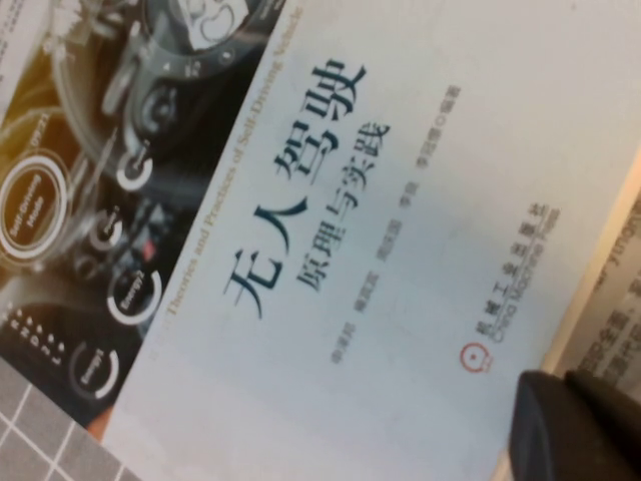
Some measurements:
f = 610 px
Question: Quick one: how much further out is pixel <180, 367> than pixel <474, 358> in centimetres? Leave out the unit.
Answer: 3.4

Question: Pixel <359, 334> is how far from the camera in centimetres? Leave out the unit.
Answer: 14.6

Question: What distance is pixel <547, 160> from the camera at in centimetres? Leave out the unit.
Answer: 13.3

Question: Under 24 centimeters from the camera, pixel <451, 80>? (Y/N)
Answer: Y.

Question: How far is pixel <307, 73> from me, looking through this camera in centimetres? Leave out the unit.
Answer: 16.2

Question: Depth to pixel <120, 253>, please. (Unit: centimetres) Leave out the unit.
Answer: 18.8

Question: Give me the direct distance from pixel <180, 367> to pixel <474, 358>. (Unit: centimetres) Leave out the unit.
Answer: 8.1

